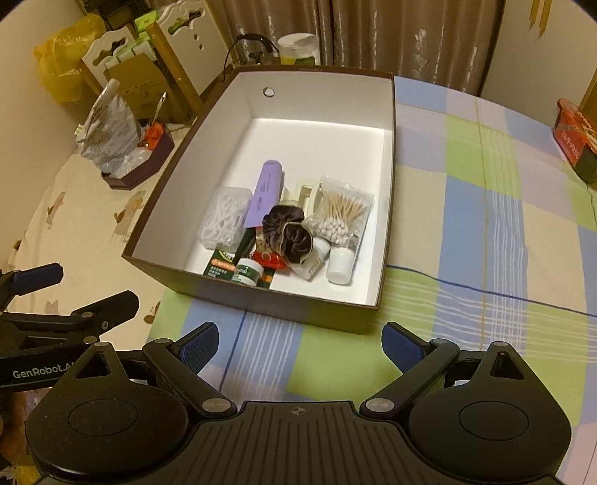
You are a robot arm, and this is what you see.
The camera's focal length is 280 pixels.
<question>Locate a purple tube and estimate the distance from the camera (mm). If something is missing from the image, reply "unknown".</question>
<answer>264,193, 354 millimeters</answer>
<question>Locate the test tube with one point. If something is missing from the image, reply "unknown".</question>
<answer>unknown</answer>
